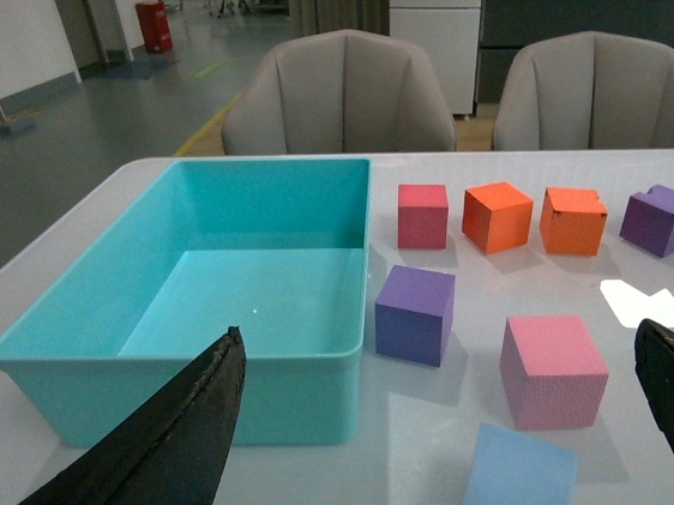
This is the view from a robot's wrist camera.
Question: How far should I advance the hand so its fingertips are level with the blue block @ column 518, row 468? No need to be exact. Use a full sentence.
Answer: Counting only the direction the gripper points, the blue block @ column 518, row 468 is ahead of the jaw tips by 9 centimeters.

Question: left or right of the jaws: the blue block @ column 518, row 468
Use a full sentence.
Answer: The lateral correction needed for the blue block @ column 518, row 468 is to the right.

